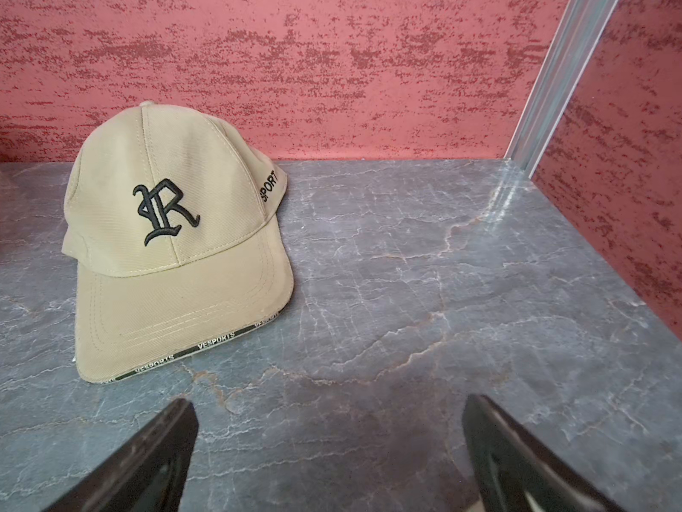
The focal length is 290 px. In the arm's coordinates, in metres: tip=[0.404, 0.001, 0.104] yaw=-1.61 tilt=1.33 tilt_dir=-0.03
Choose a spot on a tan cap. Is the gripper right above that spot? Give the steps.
Tan cap: at (169, 231)
Where the gripper would land: (331, 490)
Gap right in the image ~ -0.121 m
Gap up in the image ~ 0.135 m
Image right, in the arm's axes = (cos(yaw), sin(yaw)) = (cos(-1.61), sin(-1.61)) = (-0.039, -0.999)
Image up, in the arm's axes = (-sin(yaw), cos(yaw)) = (0.999, -0.039)
Move = gap right * image right + gap up * image up = -0.121 * (-0.039, -0.999) + 0.135 * (0.999, -0.039) = (0.140, 0.116) m
Goal = tip + move = (0.404, 0.001) + (0.140, 0.116) = (0.544, 0.117) m
Distance to move = sqrt(0.140**2 + 0.116**2) = 0.182 m
Lined up (within 0.02 m)? 0.182 >= 0.02, so no
